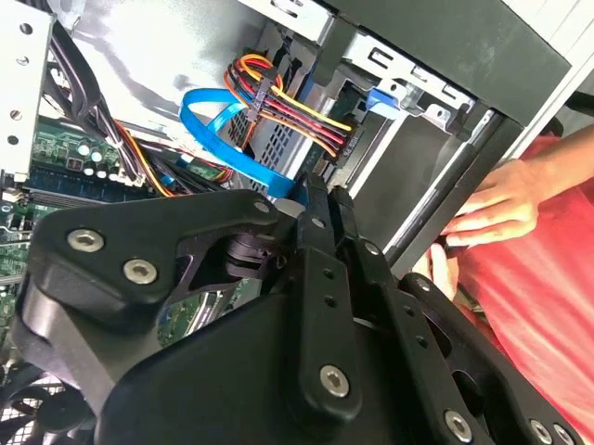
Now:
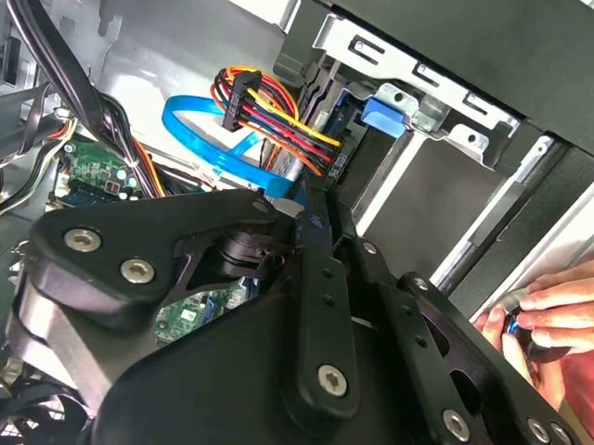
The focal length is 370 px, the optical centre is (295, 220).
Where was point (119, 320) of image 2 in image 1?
on the gripper
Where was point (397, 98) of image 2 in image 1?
[392, 88]
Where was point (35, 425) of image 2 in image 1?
[40, 401]
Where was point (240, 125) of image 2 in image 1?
[262, 116]
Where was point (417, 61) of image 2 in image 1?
[414, 64]
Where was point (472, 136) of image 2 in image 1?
[440, 112]
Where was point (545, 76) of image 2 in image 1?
[495, 71]
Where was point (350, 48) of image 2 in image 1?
[369, 57]
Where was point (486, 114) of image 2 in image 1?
[455, 98]
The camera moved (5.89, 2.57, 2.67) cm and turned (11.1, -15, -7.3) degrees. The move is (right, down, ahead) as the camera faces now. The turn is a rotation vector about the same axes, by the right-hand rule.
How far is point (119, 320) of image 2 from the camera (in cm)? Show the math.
Match in image 1: it moves with the camera, so can't triangulate
Depth ≈ 6.6 cm
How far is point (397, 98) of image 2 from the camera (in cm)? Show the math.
Match in image 1: (392, 88)
Lens distortion: small
Corrected for the turn = (392, 88) rotated by (-11.1, 15, 7.3) degrees = (511, 175)
Disparity in x = 511 − 397 = 114 px
Pixels from centre = 511 − 295 = 216 px
Depth = (focal length × move right − pixels from centre × move ahead) ÷ disparity = (370 × 5.89 − 216 × 2.67) ÷ 114 = (2179.3 − 576.72) ÷ 114 = 1602.58 ÷ 114 = 14.1 cm
